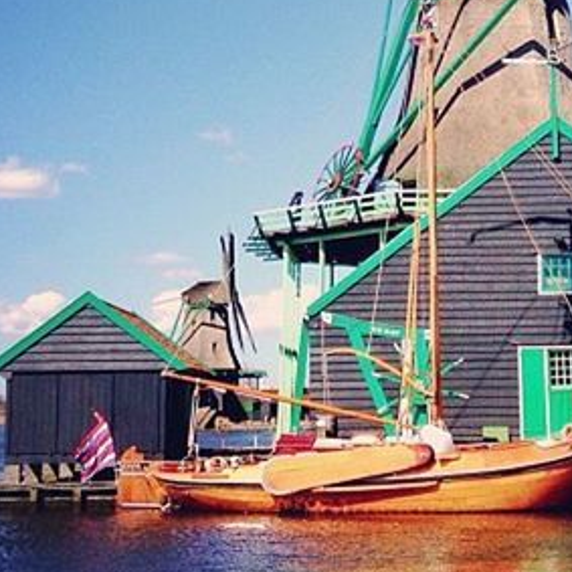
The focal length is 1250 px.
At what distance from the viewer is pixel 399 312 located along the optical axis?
93.2ft

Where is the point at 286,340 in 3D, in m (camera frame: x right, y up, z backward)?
(0.02, -1.37, -31.78)

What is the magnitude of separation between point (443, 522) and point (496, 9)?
1835 centimetres

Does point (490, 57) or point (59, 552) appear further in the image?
point (490, 57)

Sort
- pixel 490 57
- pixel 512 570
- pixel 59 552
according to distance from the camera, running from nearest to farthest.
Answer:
pixel 512 570
pixel 59 552
pixel 490 57

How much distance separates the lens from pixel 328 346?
28952 millimetres

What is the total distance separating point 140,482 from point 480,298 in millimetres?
8614

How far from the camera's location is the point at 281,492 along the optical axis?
2554 centimetres

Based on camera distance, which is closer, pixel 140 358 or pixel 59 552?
pixel 59 552

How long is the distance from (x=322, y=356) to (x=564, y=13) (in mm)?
15565

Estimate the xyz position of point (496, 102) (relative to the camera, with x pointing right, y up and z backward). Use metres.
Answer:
(6.10, 5.35, -35.76)

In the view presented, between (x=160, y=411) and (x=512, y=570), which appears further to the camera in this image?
(x=160, y=411)

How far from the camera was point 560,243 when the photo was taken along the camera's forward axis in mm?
27992

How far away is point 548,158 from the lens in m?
28.3

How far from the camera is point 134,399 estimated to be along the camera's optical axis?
30.3 meters

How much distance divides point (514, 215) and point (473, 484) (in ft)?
23.7

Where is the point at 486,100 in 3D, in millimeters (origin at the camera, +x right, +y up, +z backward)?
(5827, 5428, -35941)

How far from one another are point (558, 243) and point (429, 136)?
410cm

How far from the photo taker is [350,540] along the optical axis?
2108cm

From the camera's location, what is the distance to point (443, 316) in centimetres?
2831

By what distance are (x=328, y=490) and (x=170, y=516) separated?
12.4 ft

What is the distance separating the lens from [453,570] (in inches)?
673

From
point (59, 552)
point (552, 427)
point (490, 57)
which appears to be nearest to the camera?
point (59, 552)
